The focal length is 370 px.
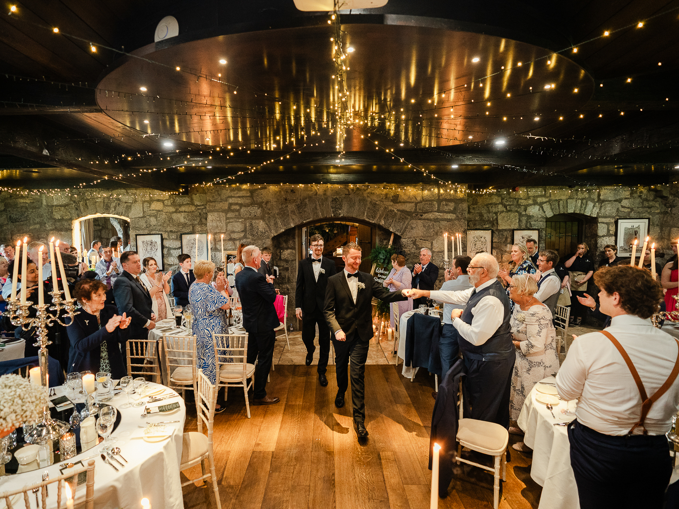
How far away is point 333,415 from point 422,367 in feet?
5.09

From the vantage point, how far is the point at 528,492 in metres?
2.90

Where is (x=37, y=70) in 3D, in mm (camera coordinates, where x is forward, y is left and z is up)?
(2913, 2422, 1478)

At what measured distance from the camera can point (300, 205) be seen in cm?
776

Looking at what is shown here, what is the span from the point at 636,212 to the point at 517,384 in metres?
7.33

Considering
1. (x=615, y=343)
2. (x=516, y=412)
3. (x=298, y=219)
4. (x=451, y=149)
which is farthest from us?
(x=298, y=219)

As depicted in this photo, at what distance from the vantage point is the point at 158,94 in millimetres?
2885

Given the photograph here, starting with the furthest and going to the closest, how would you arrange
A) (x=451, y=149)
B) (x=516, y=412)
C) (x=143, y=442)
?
(x=451, y=149)
(x=516, y=412)
(x=143, y=442)

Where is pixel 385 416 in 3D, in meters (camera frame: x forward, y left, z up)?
(4.03, -0.49, -1.75)

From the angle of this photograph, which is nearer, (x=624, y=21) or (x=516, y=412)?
(x=624, y=21)

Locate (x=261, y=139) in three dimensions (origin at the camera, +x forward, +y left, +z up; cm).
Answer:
(459, 97, 143)

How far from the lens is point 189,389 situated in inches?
161

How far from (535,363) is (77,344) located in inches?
151

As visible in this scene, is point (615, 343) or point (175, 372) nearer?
point (615, 343)

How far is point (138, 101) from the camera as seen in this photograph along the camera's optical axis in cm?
301

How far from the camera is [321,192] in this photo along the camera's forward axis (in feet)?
25.6

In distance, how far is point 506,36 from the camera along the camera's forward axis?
6.71 feet

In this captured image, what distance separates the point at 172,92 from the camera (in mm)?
2861

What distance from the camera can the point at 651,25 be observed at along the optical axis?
2.41 metres

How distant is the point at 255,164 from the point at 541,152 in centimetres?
443

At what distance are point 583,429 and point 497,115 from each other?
284 centimetres

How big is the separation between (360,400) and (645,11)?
11.7ft
